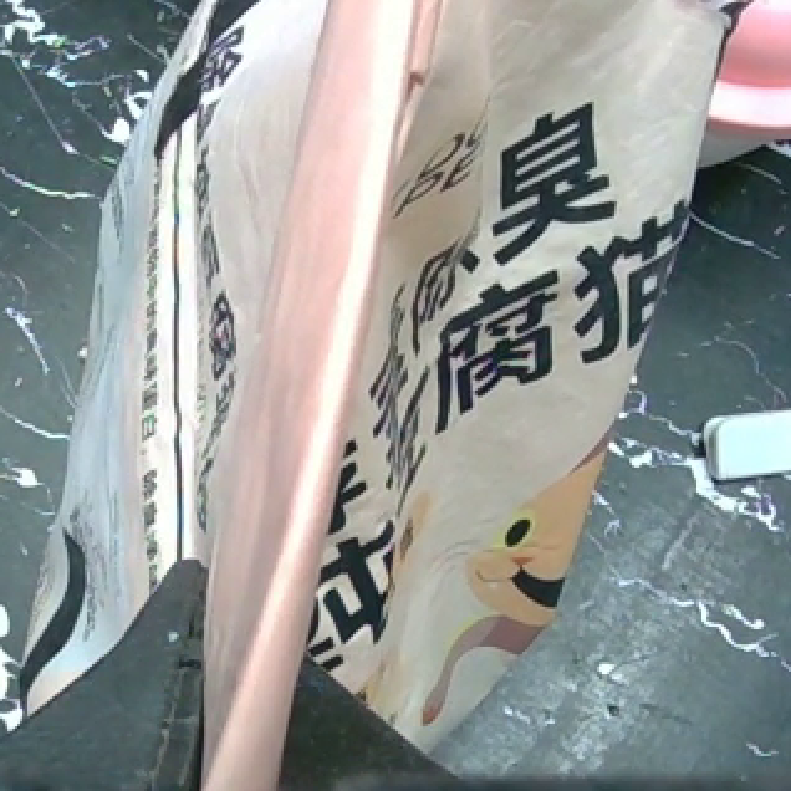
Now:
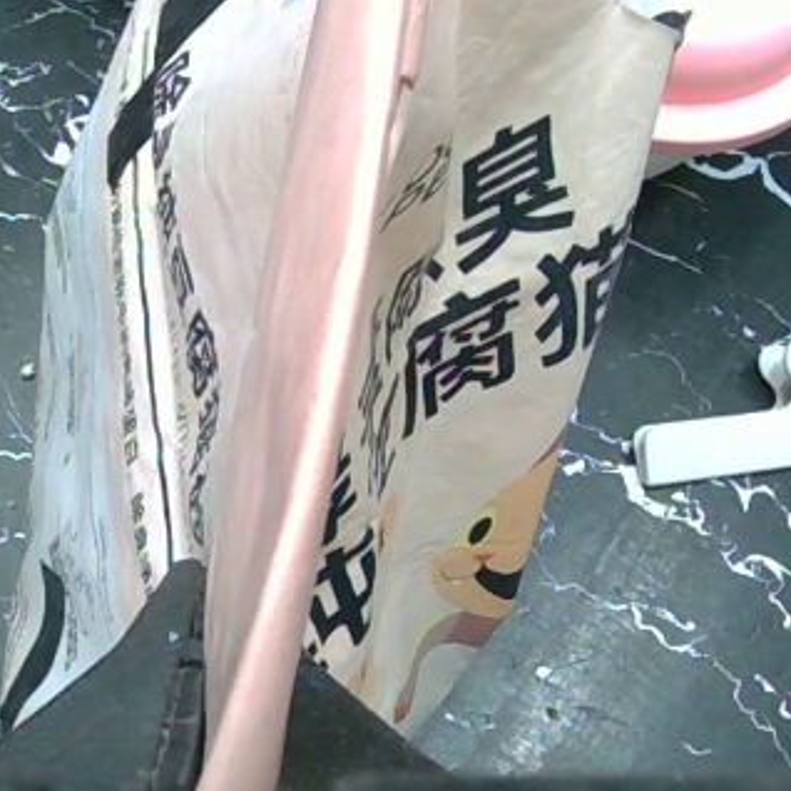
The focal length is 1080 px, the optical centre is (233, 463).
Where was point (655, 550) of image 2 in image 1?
[724, 546]
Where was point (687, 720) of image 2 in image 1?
[753, 720]
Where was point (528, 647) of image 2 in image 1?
[591, 643]
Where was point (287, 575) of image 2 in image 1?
moved
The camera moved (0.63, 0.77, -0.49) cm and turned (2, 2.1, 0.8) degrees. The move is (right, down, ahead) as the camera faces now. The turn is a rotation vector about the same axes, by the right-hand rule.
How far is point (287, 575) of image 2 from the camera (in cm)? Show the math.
Same point in image 1: it moved, so can't triangulate
Depth by eye ~ 8.8 cm
